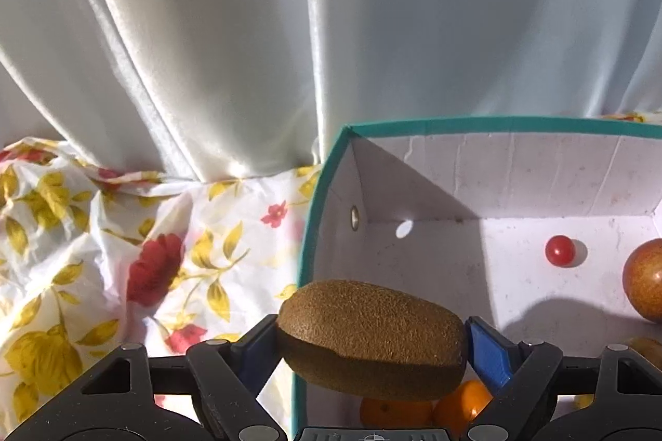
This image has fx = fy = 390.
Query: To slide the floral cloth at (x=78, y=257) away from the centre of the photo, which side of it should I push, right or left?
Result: Right
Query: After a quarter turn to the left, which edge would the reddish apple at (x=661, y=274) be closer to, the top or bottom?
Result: Top
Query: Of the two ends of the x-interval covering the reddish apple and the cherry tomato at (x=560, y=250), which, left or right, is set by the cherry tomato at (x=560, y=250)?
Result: Left
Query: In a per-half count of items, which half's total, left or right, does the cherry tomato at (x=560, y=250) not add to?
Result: Left
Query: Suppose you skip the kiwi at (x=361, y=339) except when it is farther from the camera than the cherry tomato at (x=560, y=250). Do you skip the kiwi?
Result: Yes
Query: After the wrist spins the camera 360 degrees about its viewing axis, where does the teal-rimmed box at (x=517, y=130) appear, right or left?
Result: Right
